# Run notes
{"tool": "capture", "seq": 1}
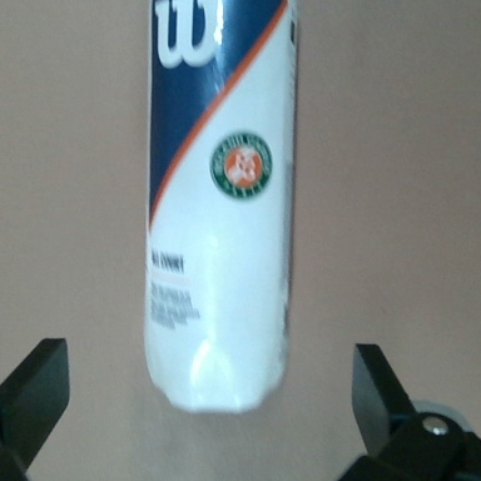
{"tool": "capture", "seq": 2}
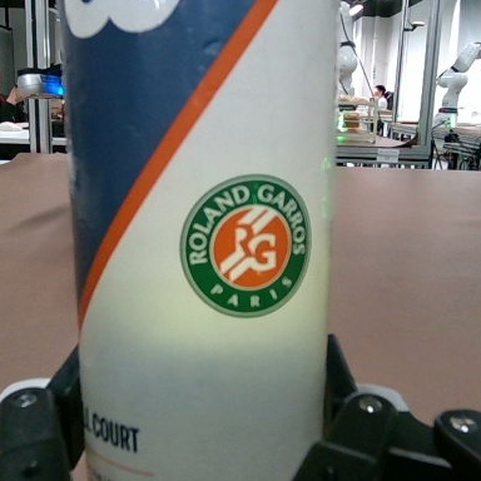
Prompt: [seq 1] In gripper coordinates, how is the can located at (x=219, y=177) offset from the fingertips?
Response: 0.0cm right, 6.2cm up and 5.7cm forward

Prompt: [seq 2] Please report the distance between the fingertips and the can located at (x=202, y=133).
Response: 10.4cm

